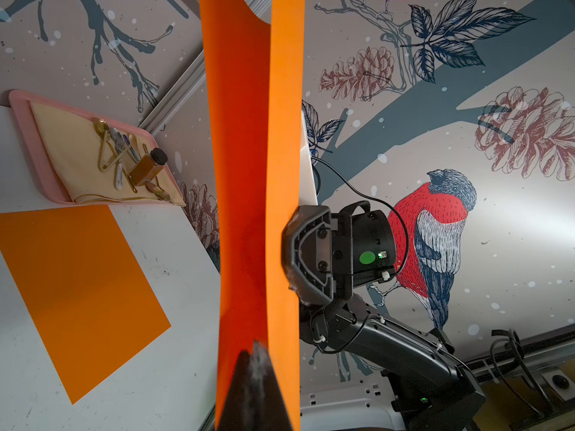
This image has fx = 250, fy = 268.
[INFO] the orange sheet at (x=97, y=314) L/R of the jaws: left
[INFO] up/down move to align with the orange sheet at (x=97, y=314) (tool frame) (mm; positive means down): 248
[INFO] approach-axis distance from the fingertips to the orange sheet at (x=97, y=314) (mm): 254
